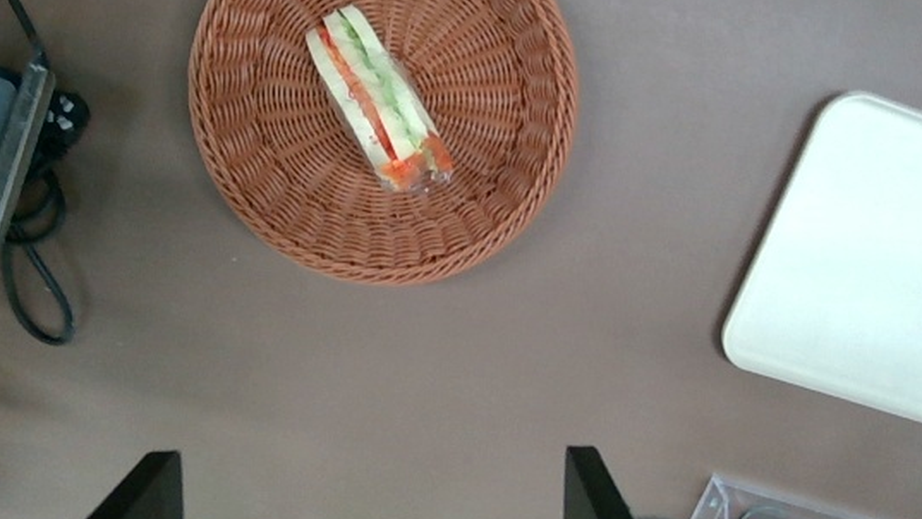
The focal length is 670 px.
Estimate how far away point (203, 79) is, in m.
0.497
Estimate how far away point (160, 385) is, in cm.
61.6
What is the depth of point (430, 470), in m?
0.645
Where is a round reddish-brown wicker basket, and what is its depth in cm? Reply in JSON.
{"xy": [258, 200], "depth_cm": 53.5}
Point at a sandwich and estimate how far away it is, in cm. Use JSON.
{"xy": [375, 97], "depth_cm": 45.9}
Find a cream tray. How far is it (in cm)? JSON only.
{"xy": [874, 289], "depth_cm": 60.9}
